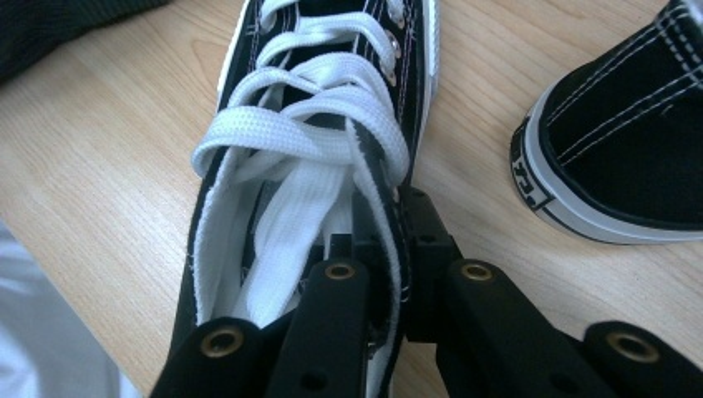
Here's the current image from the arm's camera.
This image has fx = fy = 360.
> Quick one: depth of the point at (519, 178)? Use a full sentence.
In this image, the depth of the point at (519, 178) is roughly 142 mm.
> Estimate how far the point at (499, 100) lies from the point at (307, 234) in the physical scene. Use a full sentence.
The direct distance between the point at (307, 234) and the point at (499, 100) works out to 115 mm.
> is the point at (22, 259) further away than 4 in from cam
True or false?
True
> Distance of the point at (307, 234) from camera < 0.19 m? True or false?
True
